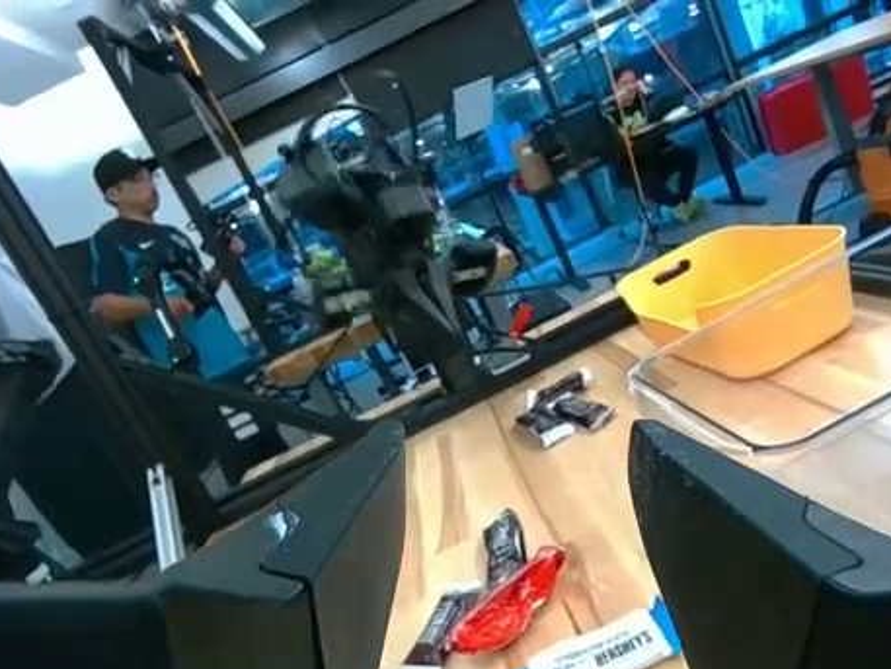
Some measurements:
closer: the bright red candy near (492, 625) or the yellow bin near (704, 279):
The bright red candy.
